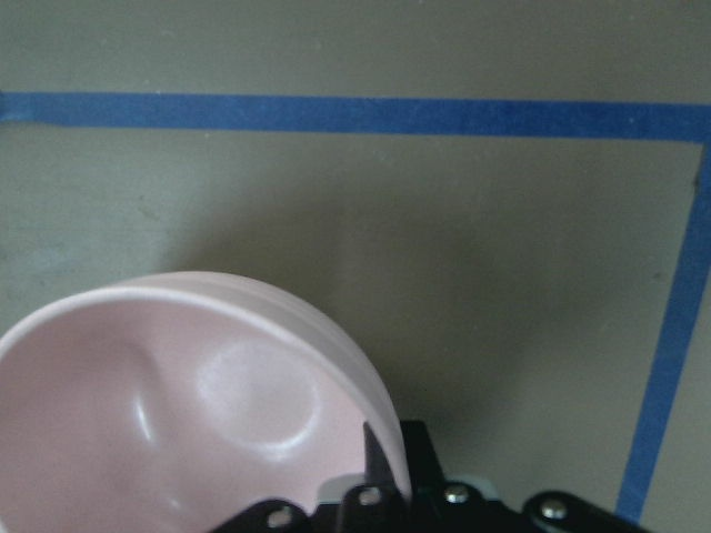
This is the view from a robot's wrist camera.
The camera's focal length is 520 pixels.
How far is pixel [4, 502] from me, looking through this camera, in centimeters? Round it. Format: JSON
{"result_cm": 13}
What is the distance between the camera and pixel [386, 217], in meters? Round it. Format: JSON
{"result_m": 0.16}
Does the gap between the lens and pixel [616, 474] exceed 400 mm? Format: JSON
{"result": false}
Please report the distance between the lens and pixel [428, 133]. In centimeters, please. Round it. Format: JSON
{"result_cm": 15}
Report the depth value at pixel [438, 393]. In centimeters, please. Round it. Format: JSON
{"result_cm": 18}
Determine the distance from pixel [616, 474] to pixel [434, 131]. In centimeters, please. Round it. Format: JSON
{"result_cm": 14}
